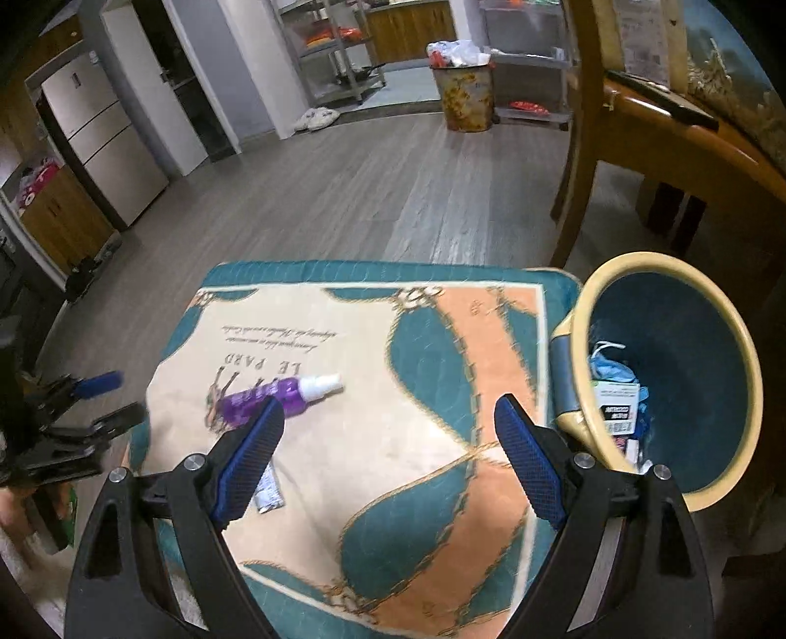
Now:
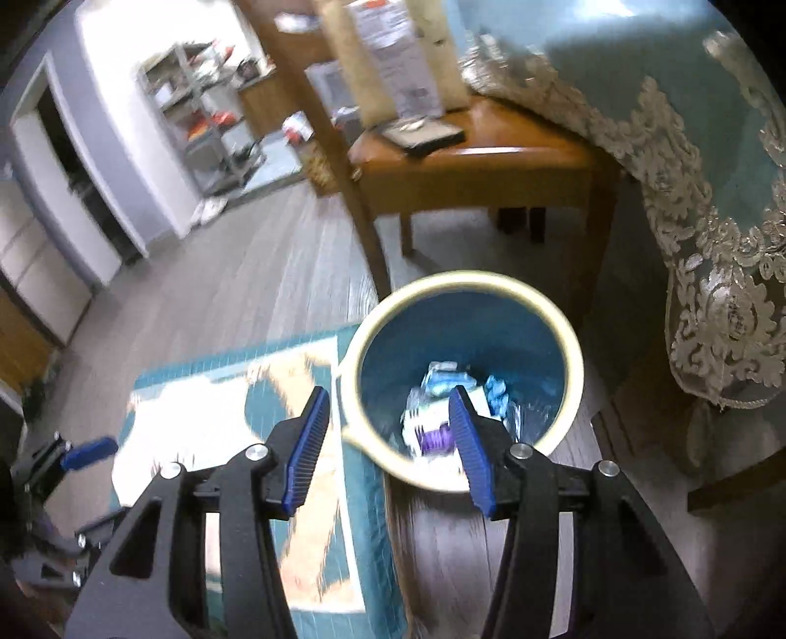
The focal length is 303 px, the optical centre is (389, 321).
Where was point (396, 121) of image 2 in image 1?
[627, 73]
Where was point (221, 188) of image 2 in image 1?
[334, 100]
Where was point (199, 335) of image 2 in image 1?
[291, 238]
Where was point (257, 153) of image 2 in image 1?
[378, 75]
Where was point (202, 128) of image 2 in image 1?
[324, 38]
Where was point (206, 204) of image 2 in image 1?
[317, 111]
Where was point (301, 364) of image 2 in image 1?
[492, 303]
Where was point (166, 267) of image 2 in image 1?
[259, 165]
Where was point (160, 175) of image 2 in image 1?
[270, 74]
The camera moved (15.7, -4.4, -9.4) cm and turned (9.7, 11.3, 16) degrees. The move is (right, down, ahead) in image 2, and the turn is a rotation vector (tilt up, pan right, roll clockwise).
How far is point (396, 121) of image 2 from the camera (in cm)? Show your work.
Same point in image 1: (627, 73)
Lens distortion: too large to triangulate
Depth by eye ≈ 39.9 cm
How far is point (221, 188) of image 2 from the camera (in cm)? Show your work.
Same point in image 1: (334, 100)
Lens distortion: too large to triangulate
Depth by eye ≈ 179.9 cm
